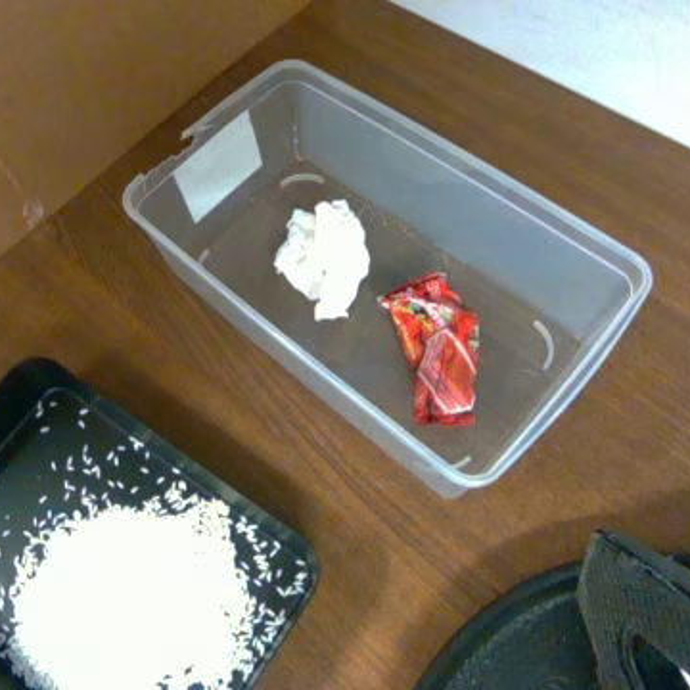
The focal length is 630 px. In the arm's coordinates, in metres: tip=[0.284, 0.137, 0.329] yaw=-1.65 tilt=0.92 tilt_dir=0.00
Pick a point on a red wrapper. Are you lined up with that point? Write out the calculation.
Red wrapper: pixel (436, 345)
Going straight down, the gripper lands at: (339, 634)
Gap right in the picture: about 0.075 m
Gap up in the picture: about 0.183 m
Picture right, in the arm's axes = (cos(yaw), sin(yaw)) = (cos(-1.65), sin(-1.65)) = (-0.079, -0.997)
Picture up, in the arm's axes = (-sin(yaw), cos(yaw)) = (0.997, -0.079)
Move = gap right * picture right + gap up * picture up = 0.075 * (-0.079, -0.997) + 0.183 * (0.997, -0.079) = (0.177, -0.089) m
Target = tip + move = (0.284, 0.137) + (0.177, -0.089) = (0.461, 0.048) m
Distance to move = sqrt(0.177^2 + (-0.089)^2) = 0.198 m
Lined up (within 0.02 m)? 0.198 >= 0.02, so no
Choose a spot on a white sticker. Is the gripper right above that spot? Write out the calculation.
White sticker: pixel (217, 161)
Going straight down, the gripper lands at: (339, 634)
Gap right in the picture: about -0.084 m
Gap up in the picture: about 0.343 m
Picture right, in the arm's axes = (cos(yaw), sin(yaw)) = (cos(-1.65), sin(-1.65)) = (-0.079, -0.997)
Picture up, in the arm's axes = (-sin(yaw), cos(yaw)) = (0.997, -0.079)
Move = gap right * picture right + gap up * picture up = -0.084 * (-0.079, -0.997) + 0.343 * (0.997, -0.079) = (0.349, 0.057) m
Target = tip + move = (0.284, 0.137) + (0.349, 0.057) = (0.633, 0.194) m
Distance to move = sqrt(0.349^2 + 0.057^2) = 0.354 m
Lined up (within 0.02 m)? 0.354 >= 0.02, so no
